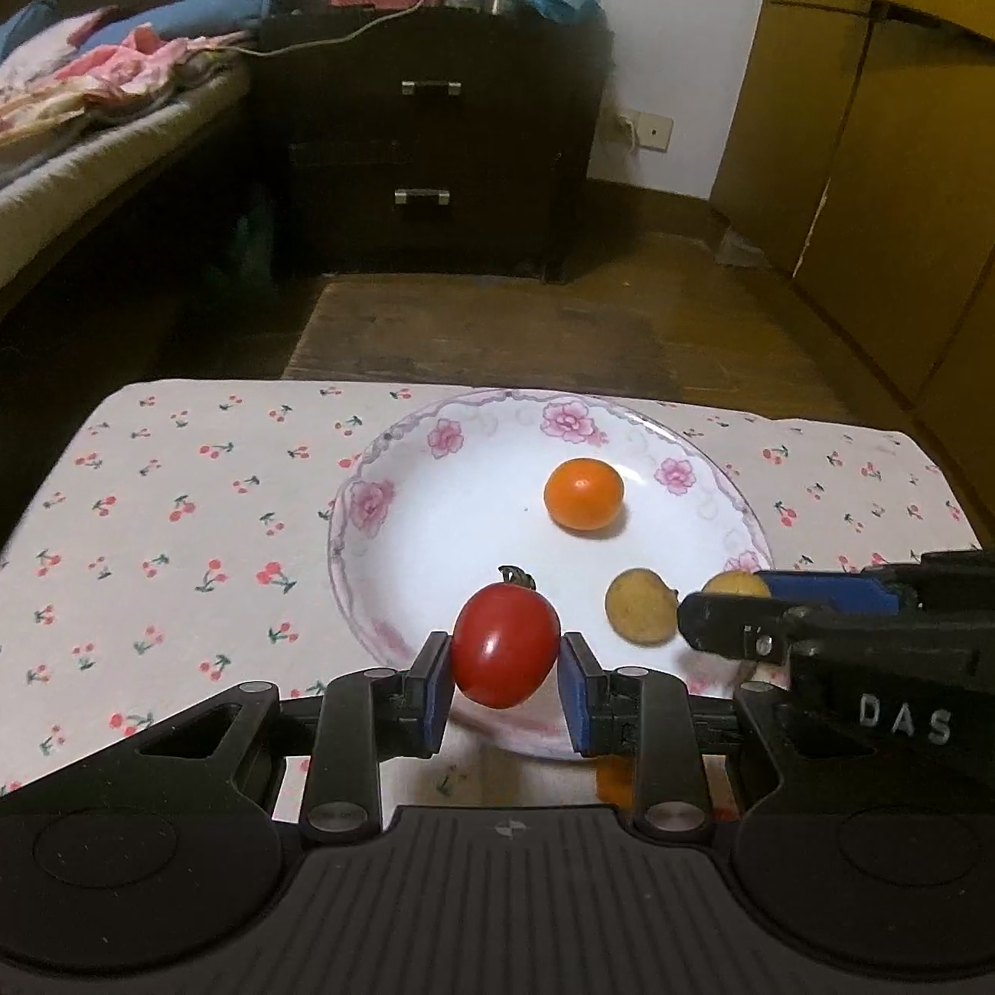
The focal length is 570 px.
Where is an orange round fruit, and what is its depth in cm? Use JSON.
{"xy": [585, 495], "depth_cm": 24.8}
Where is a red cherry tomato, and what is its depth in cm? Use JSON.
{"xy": [507, 645], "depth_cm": 13.9}
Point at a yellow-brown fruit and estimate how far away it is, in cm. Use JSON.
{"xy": [640, 605], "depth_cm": 21.5}
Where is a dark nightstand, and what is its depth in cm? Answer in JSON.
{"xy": [425, 144], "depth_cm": 77.7}
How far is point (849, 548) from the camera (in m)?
0.286
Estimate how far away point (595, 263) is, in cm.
111.1
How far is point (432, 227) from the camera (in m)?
0.897
